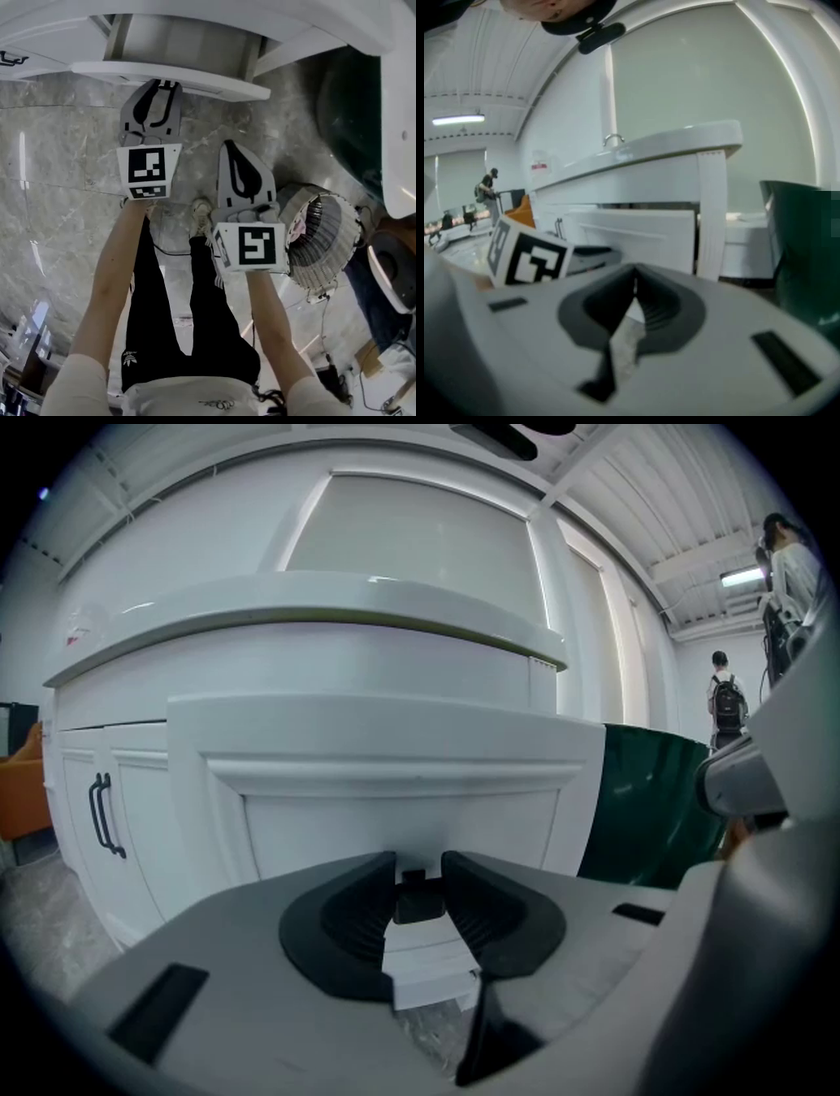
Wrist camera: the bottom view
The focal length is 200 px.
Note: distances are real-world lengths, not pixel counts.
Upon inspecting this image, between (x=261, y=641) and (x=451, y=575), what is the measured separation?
3.693ft

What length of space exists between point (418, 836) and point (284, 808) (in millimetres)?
72

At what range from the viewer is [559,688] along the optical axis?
1.003 metres

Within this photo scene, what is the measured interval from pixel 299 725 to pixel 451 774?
0.077 meters

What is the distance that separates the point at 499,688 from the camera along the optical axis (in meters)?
0.201

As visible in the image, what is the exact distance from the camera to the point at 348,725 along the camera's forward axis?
87mm

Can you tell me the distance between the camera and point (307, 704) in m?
0.082

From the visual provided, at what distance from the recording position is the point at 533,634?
203 mm

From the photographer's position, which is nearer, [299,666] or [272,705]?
[272,705]

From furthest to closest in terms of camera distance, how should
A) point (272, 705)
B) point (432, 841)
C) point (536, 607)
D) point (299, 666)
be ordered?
point (536, 607)
point (299, 666)
point (432, 841)
point (272, 705)

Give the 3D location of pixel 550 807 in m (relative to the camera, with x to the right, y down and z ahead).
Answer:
(0.088, 0.034, 0.118)

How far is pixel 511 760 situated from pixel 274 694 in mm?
124

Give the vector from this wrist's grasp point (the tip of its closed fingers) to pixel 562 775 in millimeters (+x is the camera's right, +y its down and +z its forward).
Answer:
(86, -42, 4)

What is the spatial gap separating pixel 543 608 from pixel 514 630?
132.1 centimetres

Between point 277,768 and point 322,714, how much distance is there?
0.111 feet

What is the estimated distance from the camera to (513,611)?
0.915m

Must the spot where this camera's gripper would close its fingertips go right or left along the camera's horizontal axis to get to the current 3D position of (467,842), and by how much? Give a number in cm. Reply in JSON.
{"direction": "right", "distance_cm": 2.0}

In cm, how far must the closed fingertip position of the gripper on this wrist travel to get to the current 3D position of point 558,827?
9.3

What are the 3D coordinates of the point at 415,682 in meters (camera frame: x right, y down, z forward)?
(-0.004, -0.072, 0.178)

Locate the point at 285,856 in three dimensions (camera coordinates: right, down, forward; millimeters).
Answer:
(-75, 55, 92)

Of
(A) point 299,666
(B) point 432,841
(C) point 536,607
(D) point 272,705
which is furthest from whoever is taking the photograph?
(C) point 536,607

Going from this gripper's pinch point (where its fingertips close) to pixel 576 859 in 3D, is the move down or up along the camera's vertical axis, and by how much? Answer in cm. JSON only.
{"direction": "down", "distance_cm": 3.2}

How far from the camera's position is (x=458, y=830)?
107 mm

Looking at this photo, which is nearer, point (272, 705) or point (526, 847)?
point (272, 705)

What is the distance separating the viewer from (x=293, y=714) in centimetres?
8.1

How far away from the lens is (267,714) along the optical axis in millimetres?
78

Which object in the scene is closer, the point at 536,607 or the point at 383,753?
the point at 383,753
